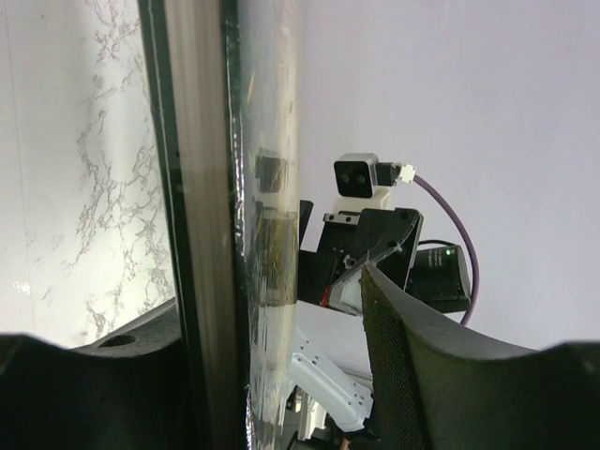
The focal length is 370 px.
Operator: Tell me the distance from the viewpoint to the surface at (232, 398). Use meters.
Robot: 0.072 m
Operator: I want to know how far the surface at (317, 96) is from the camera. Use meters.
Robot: 0.764 m
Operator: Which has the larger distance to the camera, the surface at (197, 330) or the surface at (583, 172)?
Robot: The surface at (583, 172)
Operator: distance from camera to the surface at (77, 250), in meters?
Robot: 0.369 m
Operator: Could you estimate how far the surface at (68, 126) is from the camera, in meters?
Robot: 0.338 m
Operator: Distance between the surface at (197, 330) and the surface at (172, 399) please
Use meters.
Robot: 0.017 m
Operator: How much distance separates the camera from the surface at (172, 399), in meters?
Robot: 0.071 m
